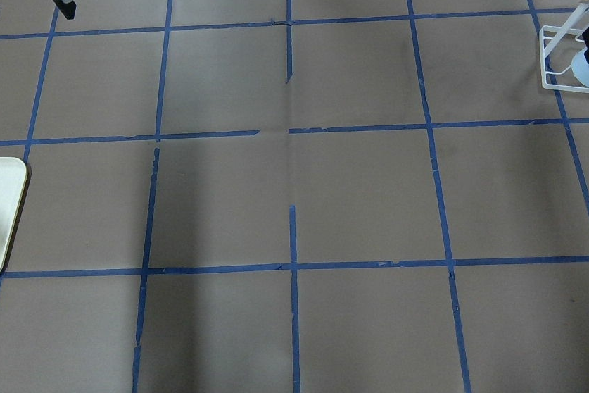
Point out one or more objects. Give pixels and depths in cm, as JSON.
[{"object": "white wire cup rack", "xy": [556, 43], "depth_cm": 88.4}]
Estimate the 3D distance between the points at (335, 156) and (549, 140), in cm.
37.1
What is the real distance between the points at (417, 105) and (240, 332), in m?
0.492
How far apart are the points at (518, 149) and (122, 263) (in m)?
0.694
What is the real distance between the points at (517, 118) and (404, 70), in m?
0.216
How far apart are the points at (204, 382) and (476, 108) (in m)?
0.642
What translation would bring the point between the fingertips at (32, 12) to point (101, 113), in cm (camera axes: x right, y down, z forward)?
-5.1, 9.6, 36.0
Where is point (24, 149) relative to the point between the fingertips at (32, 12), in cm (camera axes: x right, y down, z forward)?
-18.4, 16.4, 33.6
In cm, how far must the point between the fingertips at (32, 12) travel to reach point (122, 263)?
42.4
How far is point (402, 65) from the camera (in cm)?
93.0
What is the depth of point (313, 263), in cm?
78.4
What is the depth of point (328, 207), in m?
0.827
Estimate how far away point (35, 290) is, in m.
0.791
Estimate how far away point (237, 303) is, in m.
0.768
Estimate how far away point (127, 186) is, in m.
0.862
